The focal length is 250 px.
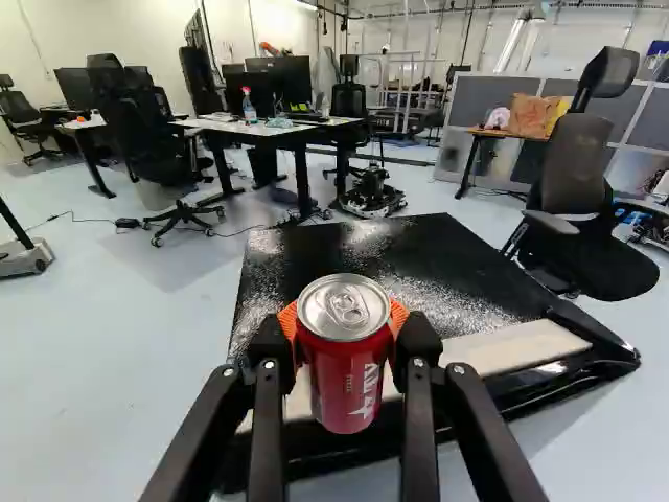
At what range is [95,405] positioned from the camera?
962 mm

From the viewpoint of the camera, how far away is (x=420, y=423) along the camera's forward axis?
9.8cm

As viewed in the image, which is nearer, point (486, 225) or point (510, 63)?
point (486, 225)

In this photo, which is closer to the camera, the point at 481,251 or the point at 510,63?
the point at 481,251

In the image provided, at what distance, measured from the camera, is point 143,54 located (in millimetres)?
4575

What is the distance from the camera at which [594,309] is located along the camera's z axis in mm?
1449

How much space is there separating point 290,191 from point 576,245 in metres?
2.556

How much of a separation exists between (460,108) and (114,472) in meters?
3.844

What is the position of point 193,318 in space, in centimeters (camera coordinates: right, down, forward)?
(-81.5, 29.5, 134.5)

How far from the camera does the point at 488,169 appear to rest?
10.066 feet

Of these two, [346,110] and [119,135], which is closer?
[119,135]

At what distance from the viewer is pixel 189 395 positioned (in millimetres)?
1006

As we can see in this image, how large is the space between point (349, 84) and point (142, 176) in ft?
6.185

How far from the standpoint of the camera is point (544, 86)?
7.898 ft

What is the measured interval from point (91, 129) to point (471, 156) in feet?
12.192

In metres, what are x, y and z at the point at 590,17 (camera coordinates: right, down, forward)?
(5.224, -5.262, 4.898)

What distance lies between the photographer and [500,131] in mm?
2420
